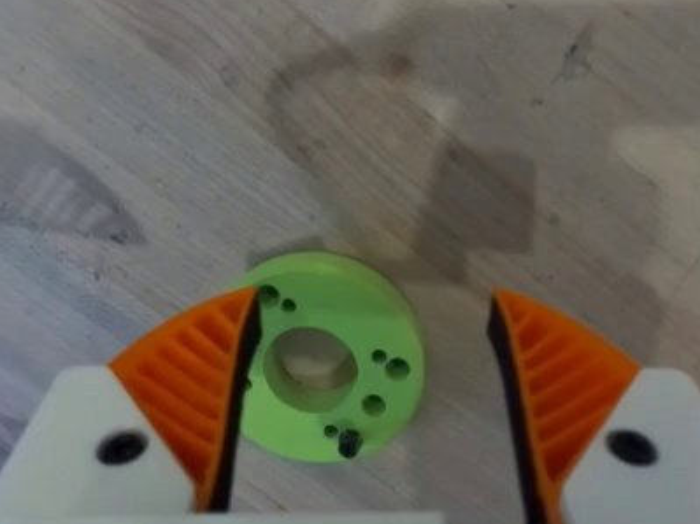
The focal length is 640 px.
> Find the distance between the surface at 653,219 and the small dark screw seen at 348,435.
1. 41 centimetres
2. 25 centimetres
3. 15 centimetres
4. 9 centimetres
3. 15 centimetres
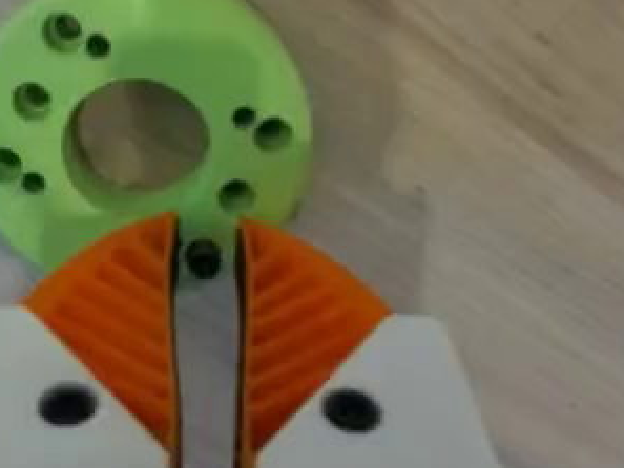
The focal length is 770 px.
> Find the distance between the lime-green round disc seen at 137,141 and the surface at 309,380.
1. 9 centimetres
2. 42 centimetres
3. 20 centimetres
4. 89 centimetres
1. 9 centimetres
